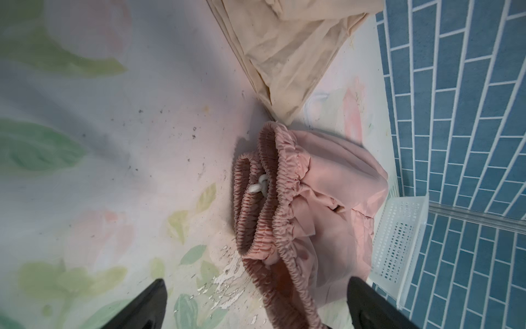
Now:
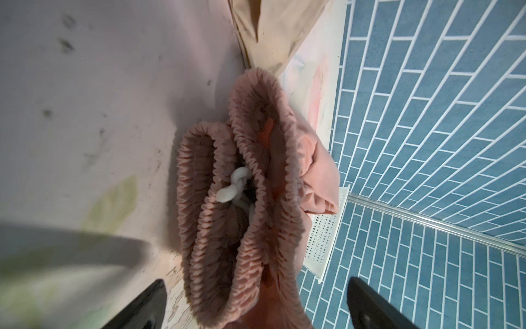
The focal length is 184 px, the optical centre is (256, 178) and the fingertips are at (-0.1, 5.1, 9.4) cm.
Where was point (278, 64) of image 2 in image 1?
[294, 107]
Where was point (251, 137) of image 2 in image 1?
[272, 157]
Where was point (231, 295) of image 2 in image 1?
[254, 241]
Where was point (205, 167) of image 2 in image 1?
[247, 175]
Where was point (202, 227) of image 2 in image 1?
[243, 206]
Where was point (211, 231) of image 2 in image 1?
[249, 209]
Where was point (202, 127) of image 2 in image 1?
[245, 155]
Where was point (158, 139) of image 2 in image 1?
[224, 165]
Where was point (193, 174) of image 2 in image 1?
[242, 179]
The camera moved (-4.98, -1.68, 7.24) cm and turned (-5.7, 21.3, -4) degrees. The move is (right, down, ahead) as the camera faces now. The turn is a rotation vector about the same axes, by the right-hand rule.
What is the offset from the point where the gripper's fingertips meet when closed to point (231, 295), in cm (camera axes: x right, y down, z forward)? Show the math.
Same point in image 1: (254, 241)
Lens distortion: small
Corrected for the turn = (254, 241) rotated by (5.7, -21.3, 4) degrees = (179, 222)
Disparity in y = 222 - 295 = -73 px
Pixels from centre = 222 - 178 = 44 px
Depth = (focal length * move down - pixels from centre * move ahead) / disparity = (184 * (-1.68) - 44 * 7.24) / (-73) = (-309.12 - 318.56) / (-73) = -627.68 / (-73) = 8.6 cm
Right of the camera ~ -1.1 cm
Down from the camera ~ 5.1 cm
Offset = (right, down, depth) - fingertips = (-1.1, 5.1, 8.6) - (-0.1, 5.1, 9.4) = (-1.0, 0.0, -0.8) cm
Between the fingers? yes
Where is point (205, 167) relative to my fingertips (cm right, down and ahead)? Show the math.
Same point in image 1: (247, 175)
Lens distortion: small
Corrected for the turn = (247, 175) rotated by (5.7, -21.3, 4) degrees = (174, 152)
Disparity in x = 174 - 205 = -31 px
Pixels from centre = 174 - 256 = -82 px
Depth = (focal length * move right - pixels from centre * move ahead) / disparity = (184 * (-4.98) - (-82) * 7.24) / (-31) = (-916.32 - (-593.68)) / (-31) = -322.64 / (-31) = 10.4 cm
Right of the camera = (x - centre x) * depth / focal length = (205 - 256) * 10.4 / 184 = -2.9 cm
Down from the camera = (y - centre y) * depth / focal length = (167 - 178) * 10.4 / 184 = -0.6 cm
Offset = (right, down, depth) - fingertips = (-2.9, -0.6, 10.4) - (-0.1, 5.1, 9.4) = (-2.8, -5.7, 1.0) cm
Between the fingers? no
